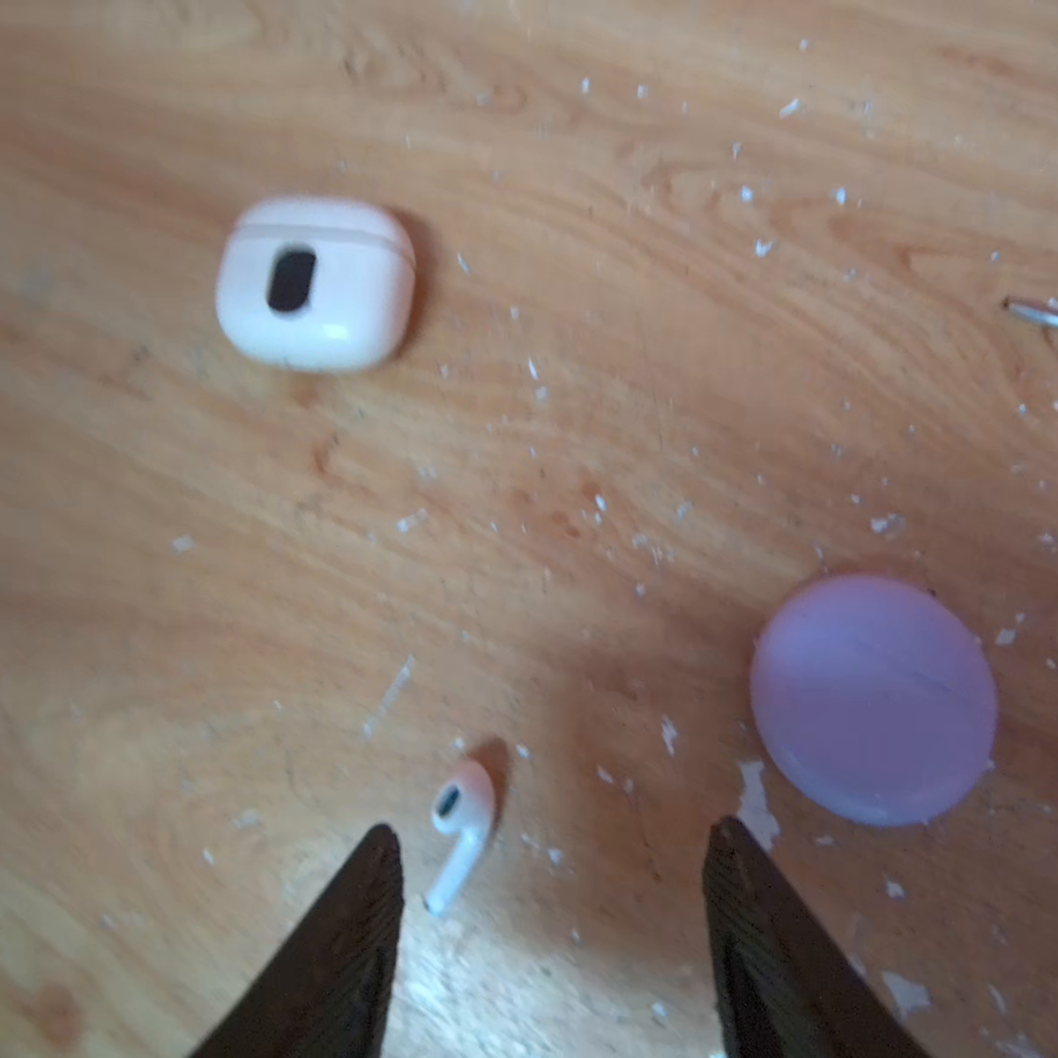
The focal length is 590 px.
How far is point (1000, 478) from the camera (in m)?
0.152
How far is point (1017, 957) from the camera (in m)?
0.129
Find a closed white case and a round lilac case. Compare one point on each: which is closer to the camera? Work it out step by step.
Closed white case: at (317, 285), depth ~ 15.7 cm
Round lilac case: at (873, 702), depth ~ 12.5 cm
Depths: 12.5 < 15.7
Closer to the camera: round lilac case
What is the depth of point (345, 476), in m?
0.169
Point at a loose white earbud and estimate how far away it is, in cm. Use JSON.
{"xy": [460, 830], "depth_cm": 14.4}
